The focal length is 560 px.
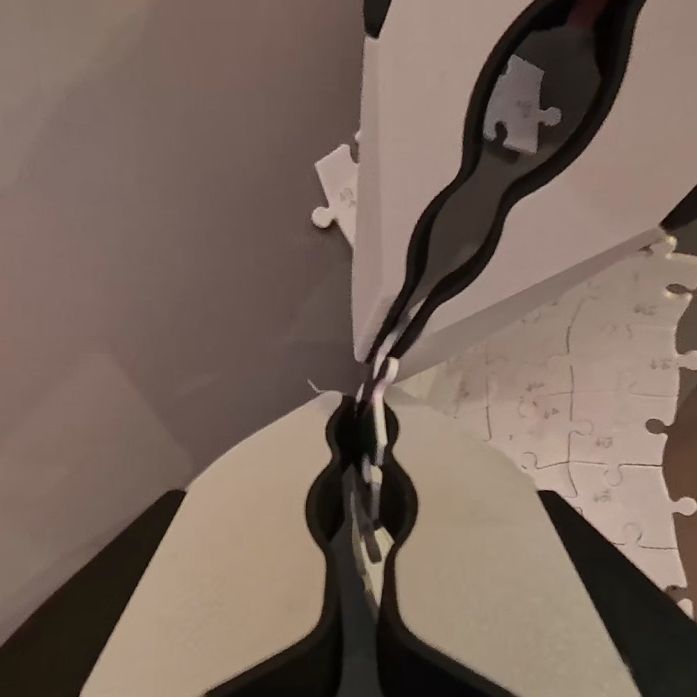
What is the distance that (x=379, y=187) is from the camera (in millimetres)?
110

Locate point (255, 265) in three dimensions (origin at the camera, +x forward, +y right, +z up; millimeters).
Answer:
(165, -26, 22)

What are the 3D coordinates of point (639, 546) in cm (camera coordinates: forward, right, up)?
(15.7, 8.7, -5.9)

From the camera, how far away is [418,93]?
103mm

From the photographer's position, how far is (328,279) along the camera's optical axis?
172 millimetres

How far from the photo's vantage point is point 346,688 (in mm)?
170

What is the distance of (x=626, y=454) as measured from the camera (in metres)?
0.162

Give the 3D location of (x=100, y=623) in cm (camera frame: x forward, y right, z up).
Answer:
(6.8, -3.2, -3.5)

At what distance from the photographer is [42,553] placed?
145mm

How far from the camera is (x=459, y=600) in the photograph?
0.070m

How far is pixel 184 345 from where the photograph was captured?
0.158 m

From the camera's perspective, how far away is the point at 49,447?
0.481 feet
